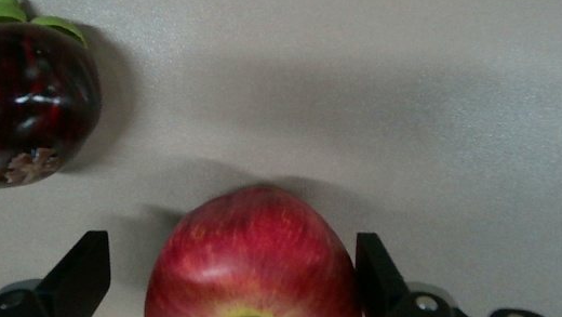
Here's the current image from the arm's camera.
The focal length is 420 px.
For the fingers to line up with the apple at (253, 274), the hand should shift 0.9cm right.
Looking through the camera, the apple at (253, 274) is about 11.9cm away.
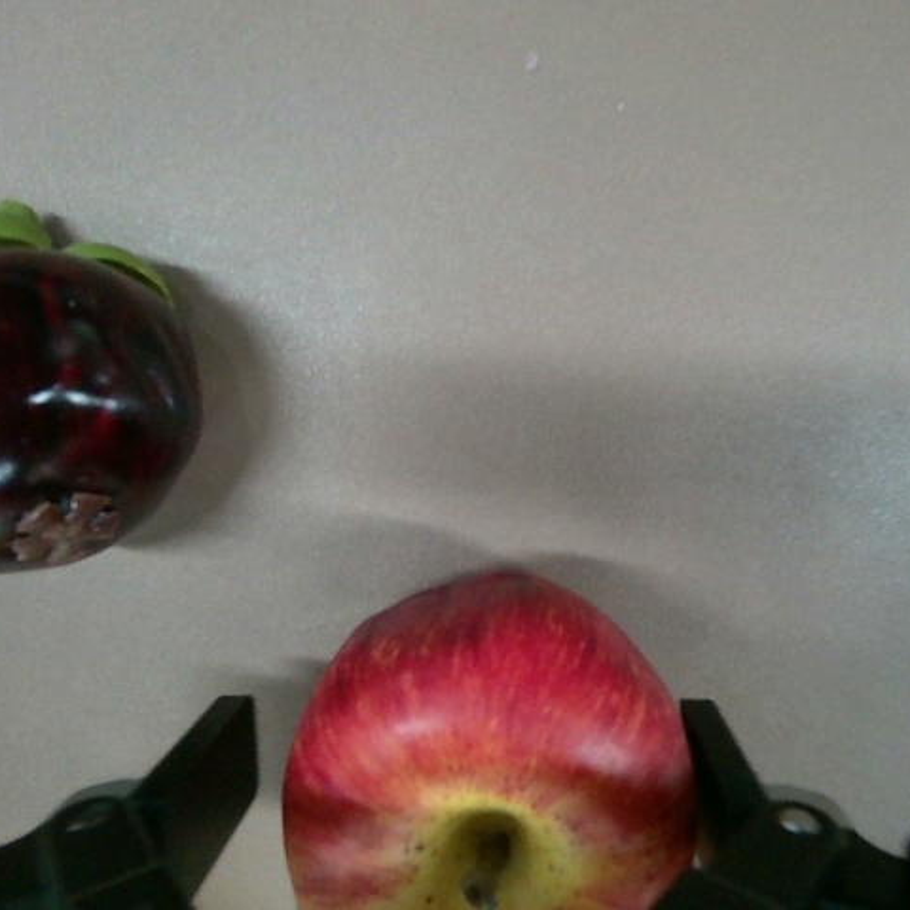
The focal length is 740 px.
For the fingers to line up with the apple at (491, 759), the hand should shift 0.7cm right.
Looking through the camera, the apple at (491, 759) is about 11.0cm away.
